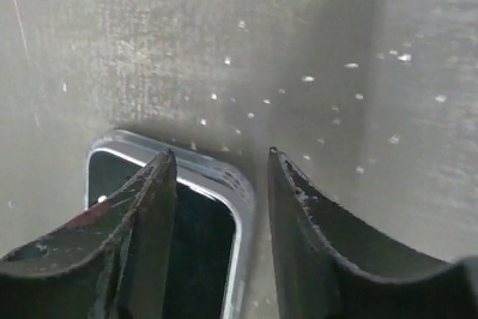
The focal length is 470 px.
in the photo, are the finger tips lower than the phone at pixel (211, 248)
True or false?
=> false
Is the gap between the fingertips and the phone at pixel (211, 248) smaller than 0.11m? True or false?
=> true
